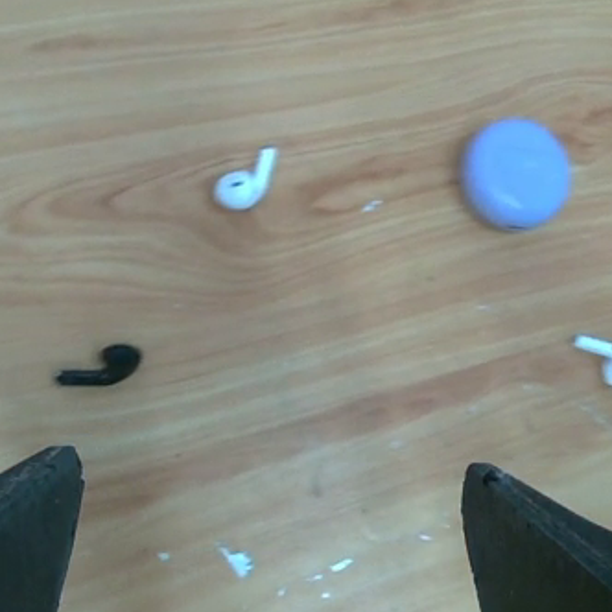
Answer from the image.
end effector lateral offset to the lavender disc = 10.3cm to the right
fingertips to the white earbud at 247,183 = 17.2cm
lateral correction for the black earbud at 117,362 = left
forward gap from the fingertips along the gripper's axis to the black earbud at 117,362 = 9.7cm
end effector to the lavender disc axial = 18.9cm
